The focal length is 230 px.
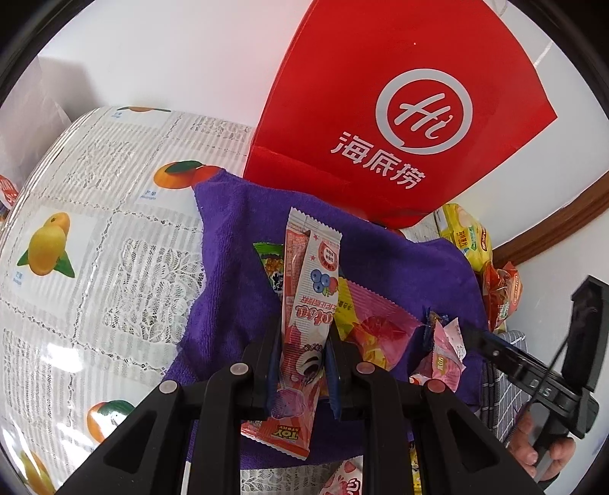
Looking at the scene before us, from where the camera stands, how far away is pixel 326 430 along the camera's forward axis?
0.14 metres

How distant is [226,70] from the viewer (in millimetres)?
196

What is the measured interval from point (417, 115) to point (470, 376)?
0.30 meters

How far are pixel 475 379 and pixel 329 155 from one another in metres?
0.32

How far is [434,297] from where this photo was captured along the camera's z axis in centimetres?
26.7

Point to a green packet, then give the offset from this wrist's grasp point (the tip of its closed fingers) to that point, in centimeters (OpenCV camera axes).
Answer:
[270,263], offset (-2.3, -3.6, 5.6)

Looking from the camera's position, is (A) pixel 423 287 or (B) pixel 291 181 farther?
(A) pixel 423 287

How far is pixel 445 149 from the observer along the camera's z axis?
0.521 feet

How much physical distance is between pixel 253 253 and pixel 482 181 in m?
0.42

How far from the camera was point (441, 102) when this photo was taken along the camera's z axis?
0.390 ft

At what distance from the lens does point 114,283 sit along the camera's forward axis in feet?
0.47

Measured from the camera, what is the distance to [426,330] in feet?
0.77

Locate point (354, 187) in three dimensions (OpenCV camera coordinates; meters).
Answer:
(0.055, -0.078, 0.224)

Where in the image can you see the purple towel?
(236, 244)

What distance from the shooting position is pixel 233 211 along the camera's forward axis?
17.1 cm

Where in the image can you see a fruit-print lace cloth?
(95, 248)

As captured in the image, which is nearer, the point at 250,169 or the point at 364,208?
the point at 250,169

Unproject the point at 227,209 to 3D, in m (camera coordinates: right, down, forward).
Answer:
(-0.056, -0.043, 0.173)

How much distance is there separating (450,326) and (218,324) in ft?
0.82

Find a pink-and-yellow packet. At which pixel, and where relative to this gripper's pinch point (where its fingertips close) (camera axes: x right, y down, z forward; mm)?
(375,328), offset (49, 6, 12)

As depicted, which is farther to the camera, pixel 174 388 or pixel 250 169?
pixel 250 169
